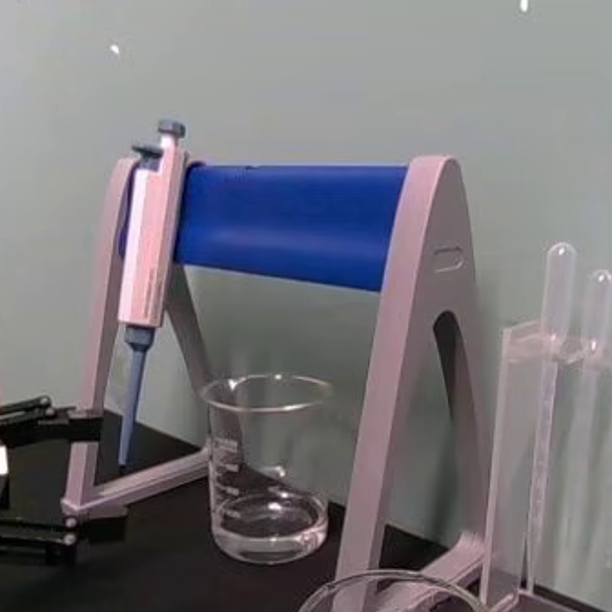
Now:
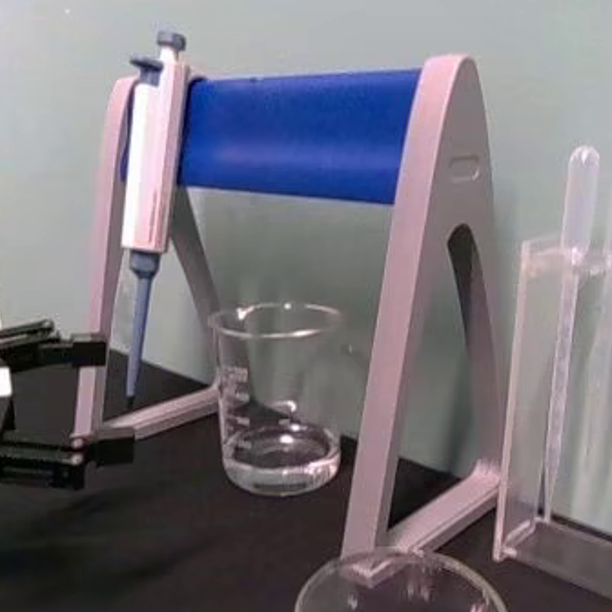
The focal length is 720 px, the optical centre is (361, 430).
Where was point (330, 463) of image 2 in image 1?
[318, 531]
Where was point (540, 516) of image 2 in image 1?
[522, 588]
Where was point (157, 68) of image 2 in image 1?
[157, 154]
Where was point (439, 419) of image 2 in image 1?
[425, 489]
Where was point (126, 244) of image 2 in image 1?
[122, 318]
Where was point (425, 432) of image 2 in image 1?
[411, 503]
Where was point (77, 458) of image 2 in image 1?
[70, 537]
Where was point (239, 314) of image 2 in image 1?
[231, 384]
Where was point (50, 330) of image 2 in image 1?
[46, 407]
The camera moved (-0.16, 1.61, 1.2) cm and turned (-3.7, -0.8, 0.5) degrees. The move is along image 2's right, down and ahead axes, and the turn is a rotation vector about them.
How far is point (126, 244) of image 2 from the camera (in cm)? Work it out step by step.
In image 1: (122, 318)
Lens distortion: small
With the camera's turn undone = (122, 318) rotated by (3.7, 0.8, -0.5) degrees = (129, 273)
Shift in y = 273 − 244 = 29 px
Pixels from centre = 273 − 430 = -157 px
Depth = (focal length × move down − pixels from centre × move ahead) ÷ shift = (720 × 1.61 − (-157) × 1.2) ÷ 29 = (1159.2 − (-188.4)) ÷ 29 = 1347.6 ÷ 29 = 46.5 cm
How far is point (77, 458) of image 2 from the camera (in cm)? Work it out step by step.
In image 1: (70, 537)
Lens distortion: small
With the camera's turn undone = (70, 537) rotated by (3.7, 0.8, -0.5) degrees = (85, 492)
Shift in y = 492 − 458 = 34 px
Pixels from centre = 492 − 430 = 62 px
Depth = (focal length × move down − pixels from centre × move ahead) ÷ shift = (720 × 1.61 − 62 × 1.2) ÷ 34 = (1159.2 − 74.4) ÷ 34 = 1084.8 ÷ 34 = 31.9 cm
